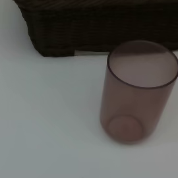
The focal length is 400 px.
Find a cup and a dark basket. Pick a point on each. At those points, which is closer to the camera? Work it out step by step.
Cup: pixel (138, 91), depth ≈ 37.4 cm
Dark basket: pixel (122, 20), depth ≈ 48.2 cm
Comparison: 37.4 < 48.2
Closer: cup
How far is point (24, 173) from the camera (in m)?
0.428
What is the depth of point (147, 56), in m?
0.406
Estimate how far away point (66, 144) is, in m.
0.453
